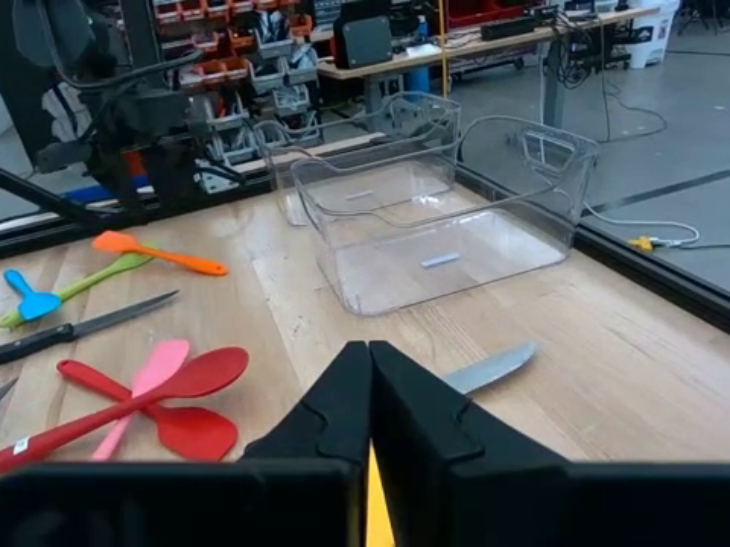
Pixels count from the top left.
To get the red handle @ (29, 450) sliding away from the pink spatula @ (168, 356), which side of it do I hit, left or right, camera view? Right
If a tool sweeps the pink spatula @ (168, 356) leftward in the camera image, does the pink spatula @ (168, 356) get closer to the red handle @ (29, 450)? Yes
